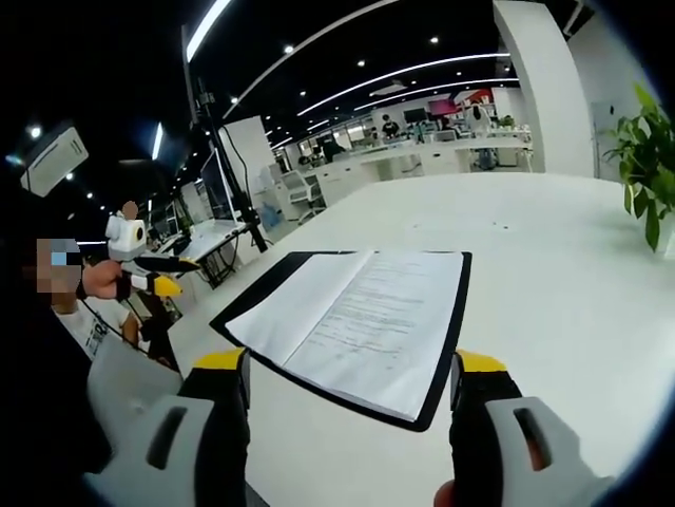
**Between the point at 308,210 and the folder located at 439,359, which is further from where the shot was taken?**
The point at 308,210.

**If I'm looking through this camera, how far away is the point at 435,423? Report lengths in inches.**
Approx. 6.2 inches.

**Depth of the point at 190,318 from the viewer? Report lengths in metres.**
Approx. 0.481 metres.

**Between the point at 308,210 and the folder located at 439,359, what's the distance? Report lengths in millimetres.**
Approx. 3555 millimetres.

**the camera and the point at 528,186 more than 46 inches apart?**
No.

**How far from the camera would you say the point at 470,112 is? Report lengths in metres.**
Approx. 3.162 metres.

